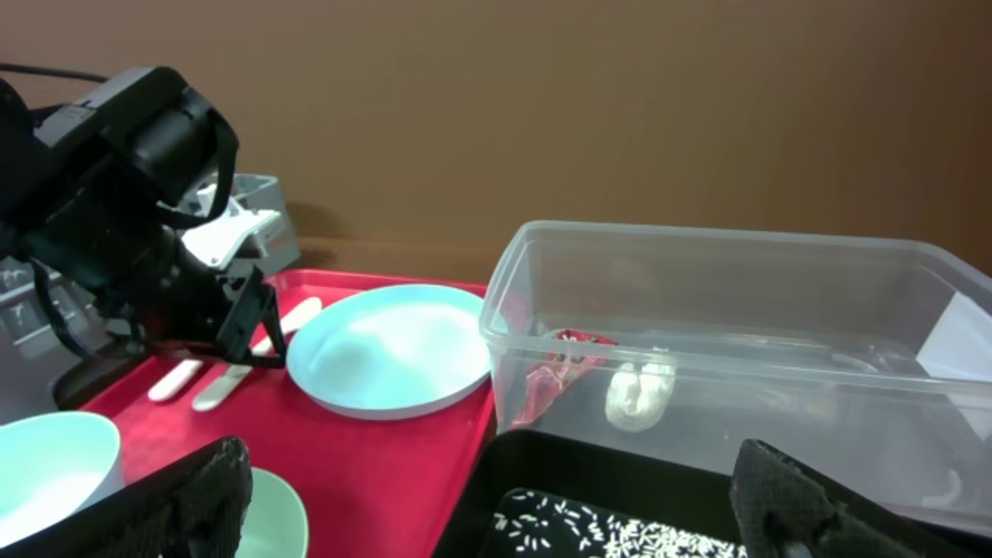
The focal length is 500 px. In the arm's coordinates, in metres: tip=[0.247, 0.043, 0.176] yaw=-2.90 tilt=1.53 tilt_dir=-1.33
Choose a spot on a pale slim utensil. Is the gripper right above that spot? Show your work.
Pale slim utensil: at (304, 312)
Where the gripper would land: below the picture
Gap right in the picture: about -0.189 m
Gap up in the picture: about 0.352 m
Picture right, in the arm's axes = (cos(yaw), sin(yaw)) = (cos(-2.90), sin(-2.90)) = (-0.971, -0.239)
Picture up, in the arm's axes = (-sin(yaw), cos(yaw)) = (0.239, -0.971)
Move = gap right * picture right + gap up * picture up = -0.189 * (-0.971, -0.239) + 0.352 * (0.239, -0.971) = (0.268, -0.297) m
Goal = tip + move = (0.247, 0.043) + (0.268, -0.297) = (0.515, -0.254) m
Distance to move = sqrt(0.268^2 + (-0.297)^2) = 0.400 m
Lined up (within 0.02 m)? 0.400 >= 0.02, so no
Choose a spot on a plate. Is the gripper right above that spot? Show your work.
Plate: at (388, 358)
Where the gripper would land: below the picture
Gap right in the picture: about -0.095 m
Gap up in the picture: about 0.284 m
Picture right, in the arm's axes = (cos(yaw), sin(yaw)) = (cos(-2.90), sin(-2.90)) = (-0.971, -0.239)
Picture up, in the arm's axes = (-sin(yaw), cos(yaw)) = (0.239, -0.971)
Move = gap right * picture right + gap up * picture up = -0.095 * (-0.971, -0.239) + 0.284 * (0.239, -0.971) = (0.160, -0.253) m
Goal = tip + move = (0.247, 0.043) + (0.160, -0.253) = (0.407, -0.210) m
Distance to move = sqrt(0.160^2 + (-0.253)^2) = 0.299 m
Lined up (within 0.02 m)? 0.299 >= 0.02, so no
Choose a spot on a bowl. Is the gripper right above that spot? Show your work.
Bowl: at (59, 447)
Where the gripper would land: below the picture
Gap right in the picture: about -0.275 m
Gap up in the picture: about 0.159 m
Picture right, in the arm's axes = (cos(yaw), sin(yaw)) = (cos(-2.90), sin(-2.90)) = (-0.971, -0.239)
Picture up, in the arm's axes = (-sin(yaw), cos(yaw)) = (0.239, -0.971)
Move = gap right * picture right + gap up * picture up = -0.275 * (-0.971, -0.239) + 0.159 * (0.239, -0.971) = (0.305, -0.089) m
Goal = tip + move = (0.247, 0.043) + (0.305, -0.089) = (0.552, -0.046) m
Distance to move = sqrt(0.305^2 + (-0.089)^2) = 0.318 m
Lined up (within 0.02 m)? 0.318 >= 0.02, so no
